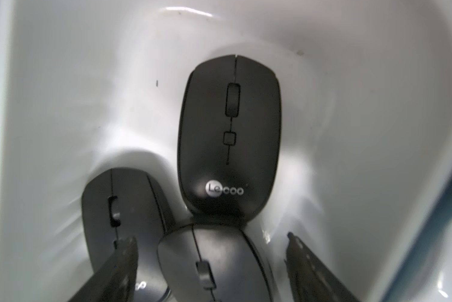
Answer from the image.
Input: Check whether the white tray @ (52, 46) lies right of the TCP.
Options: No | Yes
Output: No
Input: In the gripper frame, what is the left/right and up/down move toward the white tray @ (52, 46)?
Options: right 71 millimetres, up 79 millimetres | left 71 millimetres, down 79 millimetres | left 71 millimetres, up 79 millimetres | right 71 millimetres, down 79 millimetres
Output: left 71 millimetres, up 79 millimetres
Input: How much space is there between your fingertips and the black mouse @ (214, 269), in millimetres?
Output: 18 millimetres
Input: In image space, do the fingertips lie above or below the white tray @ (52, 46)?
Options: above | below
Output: below
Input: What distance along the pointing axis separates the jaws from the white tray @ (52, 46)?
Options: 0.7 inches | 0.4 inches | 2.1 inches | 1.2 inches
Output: 1.2 inches
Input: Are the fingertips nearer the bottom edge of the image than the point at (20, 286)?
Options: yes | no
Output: no
